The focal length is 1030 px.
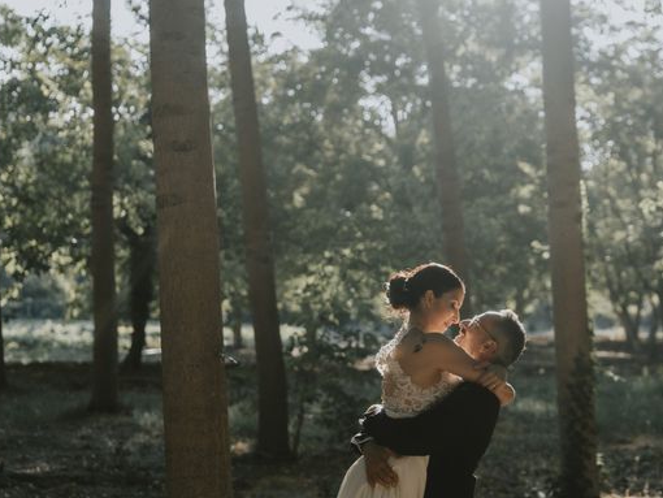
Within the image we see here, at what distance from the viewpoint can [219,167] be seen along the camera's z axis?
3076 centimetres

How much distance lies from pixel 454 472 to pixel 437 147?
32.7ft

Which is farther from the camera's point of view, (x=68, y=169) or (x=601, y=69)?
(x=601, y=69)

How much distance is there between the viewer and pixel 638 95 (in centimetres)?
3753

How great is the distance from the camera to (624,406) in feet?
79.2

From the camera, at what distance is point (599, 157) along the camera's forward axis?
41.0m

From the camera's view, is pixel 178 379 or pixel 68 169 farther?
pixel 68 169

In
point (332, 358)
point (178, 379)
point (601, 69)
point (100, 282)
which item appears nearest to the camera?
point (178, 379)

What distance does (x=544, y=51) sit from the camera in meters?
11.6

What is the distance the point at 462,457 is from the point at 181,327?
5.29ft

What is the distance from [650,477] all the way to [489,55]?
2055 cm

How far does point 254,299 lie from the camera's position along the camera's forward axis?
14366mm

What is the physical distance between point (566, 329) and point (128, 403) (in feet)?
42.9

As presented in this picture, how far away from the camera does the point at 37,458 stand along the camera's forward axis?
1438 centimetres

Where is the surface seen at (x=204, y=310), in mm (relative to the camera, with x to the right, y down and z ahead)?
(-652, 314, 5336)

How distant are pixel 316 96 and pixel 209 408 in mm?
28765

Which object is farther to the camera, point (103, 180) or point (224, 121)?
point (224, 121)

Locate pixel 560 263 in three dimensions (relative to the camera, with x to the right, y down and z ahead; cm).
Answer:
(253, 16, 1129)

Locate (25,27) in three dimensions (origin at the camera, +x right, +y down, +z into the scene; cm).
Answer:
(-706, -510, 2389)

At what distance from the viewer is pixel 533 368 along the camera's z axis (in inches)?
1496

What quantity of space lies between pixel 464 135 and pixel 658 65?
406 inches

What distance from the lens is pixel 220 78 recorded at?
3219 centimetres

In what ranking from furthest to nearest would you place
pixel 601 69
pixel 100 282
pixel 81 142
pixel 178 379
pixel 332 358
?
pixel 601 69 → pixel 81 142 → pixel 100 282 → pixel 332 358 → pixel 178 379
